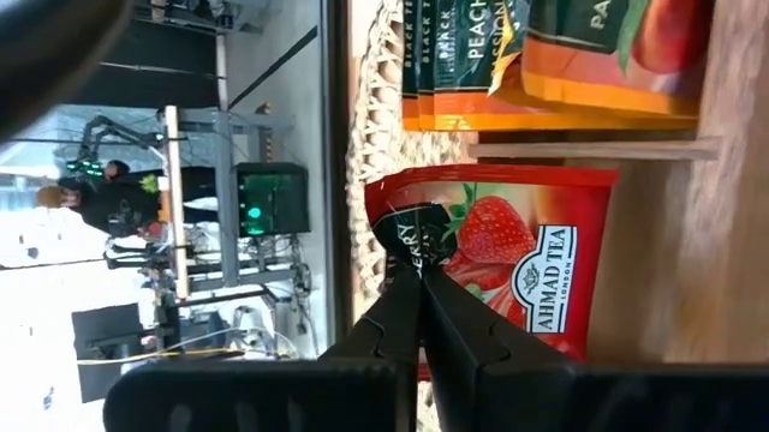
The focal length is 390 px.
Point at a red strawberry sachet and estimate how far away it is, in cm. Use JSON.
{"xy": [500, 222], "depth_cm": 10.8}
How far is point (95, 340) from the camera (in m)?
2.495
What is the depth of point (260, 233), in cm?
251.1
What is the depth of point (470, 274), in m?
0.109
